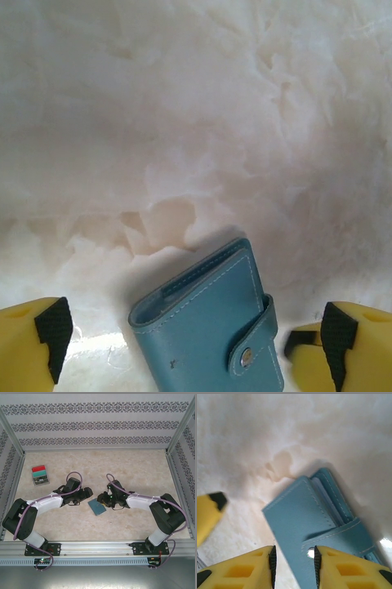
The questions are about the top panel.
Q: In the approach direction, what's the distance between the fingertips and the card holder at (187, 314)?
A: 1.4 in.
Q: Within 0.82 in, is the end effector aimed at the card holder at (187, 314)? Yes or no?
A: No.
